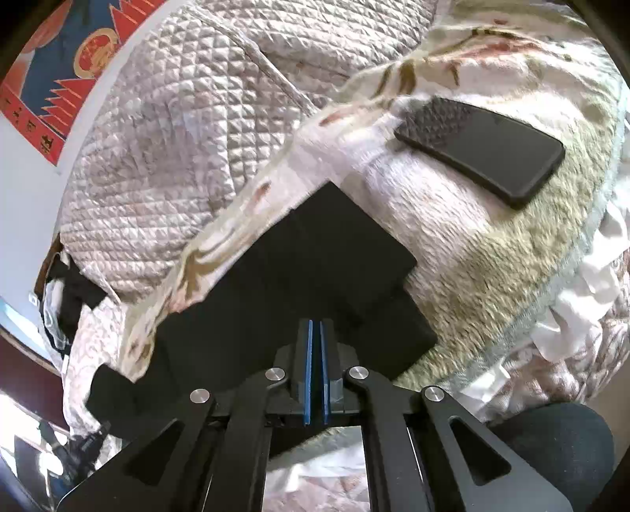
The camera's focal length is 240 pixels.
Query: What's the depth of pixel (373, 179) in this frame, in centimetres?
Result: 19.9 centimetres
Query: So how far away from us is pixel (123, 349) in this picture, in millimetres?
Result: 484 millimetres
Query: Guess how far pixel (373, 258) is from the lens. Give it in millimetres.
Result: 156 millimetres
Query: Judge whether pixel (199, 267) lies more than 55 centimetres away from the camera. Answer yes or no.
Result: no
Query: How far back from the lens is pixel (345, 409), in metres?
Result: 0.066 metres
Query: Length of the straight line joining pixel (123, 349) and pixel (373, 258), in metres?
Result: 0.695 metres
